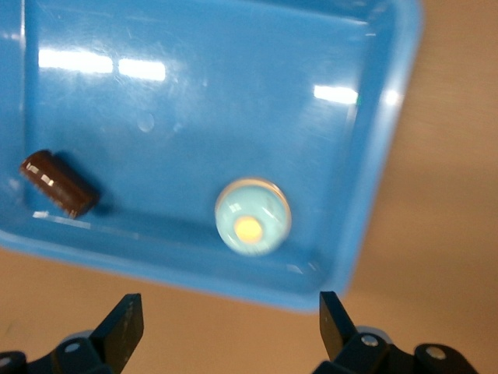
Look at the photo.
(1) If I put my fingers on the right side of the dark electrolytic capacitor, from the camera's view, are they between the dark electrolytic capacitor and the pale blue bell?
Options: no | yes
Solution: yes
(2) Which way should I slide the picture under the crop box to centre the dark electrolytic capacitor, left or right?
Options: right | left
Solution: right
